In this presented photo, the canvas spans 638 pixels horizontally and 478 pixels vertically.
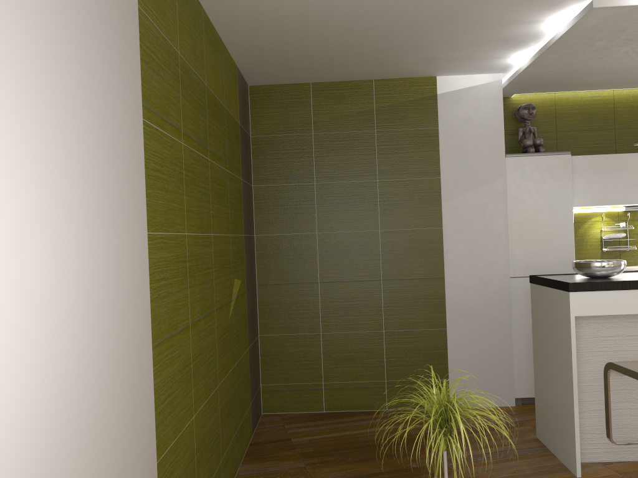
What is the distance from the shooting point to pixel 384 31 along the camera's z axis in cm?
352

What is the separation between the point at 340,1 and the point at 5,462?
8.92ft

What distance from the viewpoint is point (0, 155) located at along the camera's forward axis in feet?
3.75

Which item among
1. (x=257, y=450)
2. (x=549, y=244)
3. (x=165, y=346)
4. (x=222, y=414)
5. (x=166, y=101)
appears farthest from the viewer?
(x=549, y=244)

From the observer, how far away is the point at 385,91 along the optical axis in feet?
15.0

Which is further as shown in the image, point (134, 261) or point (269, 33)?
point (269, 33)

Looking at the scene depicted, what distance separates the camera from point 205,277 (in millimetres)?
2860

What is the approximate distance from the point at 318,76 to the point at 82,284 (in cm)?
333

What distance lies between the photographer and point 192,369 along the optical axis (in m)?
2.54

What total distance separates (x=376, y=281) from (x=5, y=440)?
365cm

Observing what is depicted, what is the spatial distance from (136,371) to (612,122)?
4771mm

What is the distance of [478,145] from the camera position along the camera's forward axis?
4560 mm

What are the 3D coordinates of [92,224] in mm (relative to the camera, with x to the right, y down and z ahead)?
(-639, -41, 1559)

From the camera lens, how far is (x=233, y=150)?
382 centimetres

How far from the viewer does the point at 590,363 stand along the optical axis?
11.2ft

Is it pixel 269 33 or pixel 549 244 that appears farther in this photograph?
pixel 549 244

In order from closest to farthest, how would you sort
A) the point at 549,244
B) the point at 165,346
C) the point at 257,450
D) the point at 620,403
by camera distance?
1. the point at 165,346
2. the point at 620,403
3. the point at 257,450
4. the point at 549,244

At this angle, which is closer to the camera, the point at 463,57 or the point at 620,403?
the point at 620,403

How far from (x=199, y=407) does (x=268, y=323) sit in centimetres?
199

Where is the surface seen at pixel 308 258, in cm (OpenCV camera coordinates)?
(-9, 16, 461)

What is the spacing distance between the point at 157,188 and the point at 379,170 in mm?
2721

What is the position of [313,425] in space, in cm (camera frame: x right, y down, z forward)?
(-5, 145, 429)

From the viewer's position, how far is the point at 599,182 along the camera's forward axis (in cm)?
466
